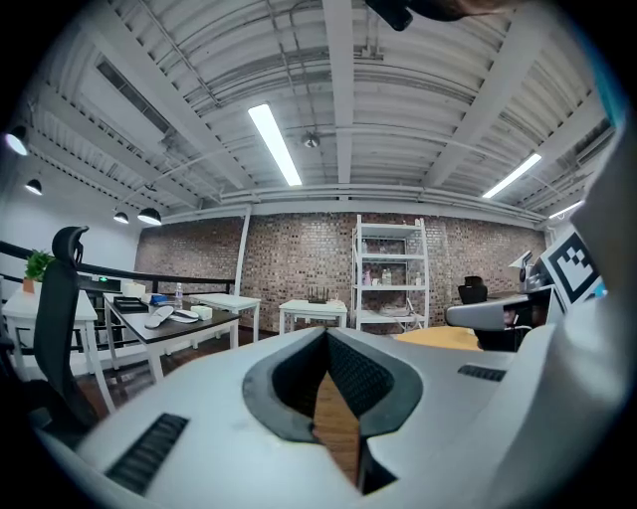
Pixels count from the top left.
The estimated depth of the point at 399,250 from the camera is 8.4ft.
distance from the point at 399,250 to the point at 377,156 is roughly 5.4ft
Of the point at 307,310 and the point at 259,255, the lower depth value goes to the point at 307,310.
The point at 278,261 lies at roughly 9.1ft from the camera.
From the lens, the point at 377,156 is about 6.8ft away.
The depth at the point at 365,287 is 6.1ft.
Relative to the camera, the point at 340,302 sits at a depth of 6.5ft.
